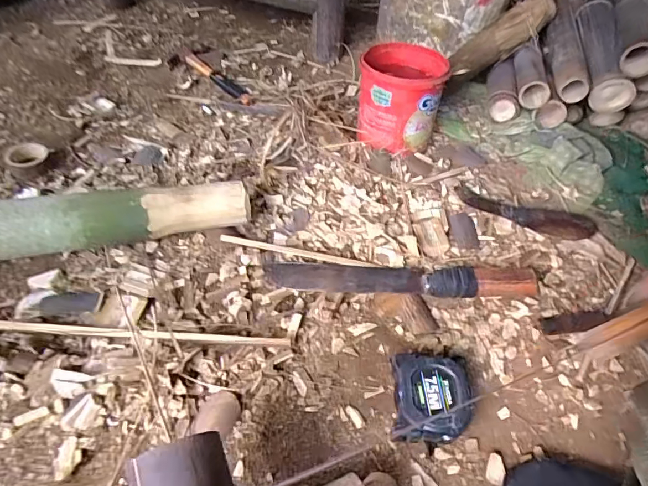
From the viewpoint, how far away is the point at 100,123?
30.52 inches

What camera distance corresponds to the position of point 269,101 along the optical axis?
2.582 ft

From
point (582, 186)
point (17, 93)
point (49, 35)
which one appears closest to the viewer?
point (582, 186)

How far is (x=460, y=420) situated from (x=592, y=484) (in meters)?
0.130

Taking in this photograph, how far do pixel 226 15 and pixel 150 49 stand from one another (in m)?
0.236

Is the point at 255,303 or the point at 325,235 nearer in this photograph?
the point at 255,303

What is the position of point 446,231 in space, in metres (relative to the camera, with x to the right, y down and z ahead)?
(0.180, -0.018, 0.622)

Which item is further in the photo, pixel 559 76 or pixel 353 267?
pixel 559 76

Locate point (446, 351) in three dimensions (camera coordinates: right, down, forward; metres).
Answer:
(0.148, 0.129, 0.520)

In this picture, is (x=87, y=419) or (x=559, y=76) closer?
(x=87, y=419)

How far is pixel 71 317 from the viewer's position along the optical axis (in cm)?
50.9

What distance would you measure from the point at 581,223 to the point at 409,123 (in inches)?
11.92

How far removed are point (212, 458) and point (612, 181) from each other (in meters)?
0.764

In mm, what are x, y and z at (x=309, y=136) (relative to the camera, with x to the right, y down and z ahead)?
(-24, -180, 718)

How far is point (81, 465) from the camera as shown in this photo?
0.422m

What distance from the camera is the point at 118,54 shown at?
3.026 ft

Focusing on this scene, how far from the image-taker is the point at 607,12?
824mm

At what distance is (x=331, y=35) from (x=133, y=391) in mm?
801

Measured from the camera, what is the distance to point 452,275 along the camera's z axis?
54.5 centimetres

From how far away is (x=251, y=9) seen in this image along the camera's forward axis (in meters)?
1.062

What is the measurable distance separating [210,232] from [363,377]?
10.85 inches

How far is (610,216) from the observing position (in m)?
0.681

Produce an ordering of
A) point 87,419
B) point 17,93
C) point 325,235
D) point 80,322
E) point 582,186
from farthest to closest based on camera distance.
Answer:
point 17,93 > point 582,186 > point 325,235 > point 80,322 > point 87,419
